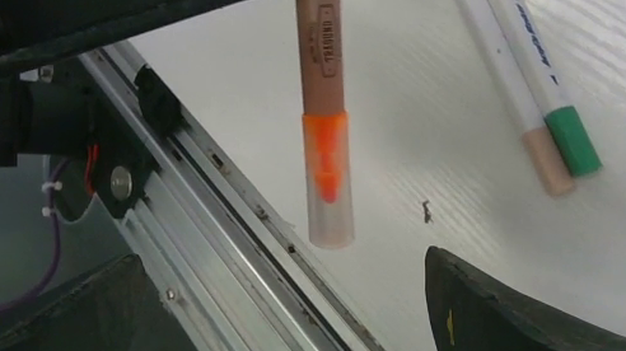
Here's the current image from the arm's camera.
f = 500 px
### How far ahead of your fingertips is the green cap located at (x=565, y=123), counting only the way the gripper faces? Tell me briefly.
Looks like 79 mm.

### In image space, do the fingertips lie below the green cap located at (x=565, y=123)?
Yes.

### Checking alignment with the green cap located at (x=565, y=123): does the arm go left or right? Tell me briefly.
Right, I think.

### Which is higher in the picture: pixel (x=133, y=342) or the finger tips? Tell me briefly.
In the picture, the finger tips appear higher than pixel (x=133, y=342).

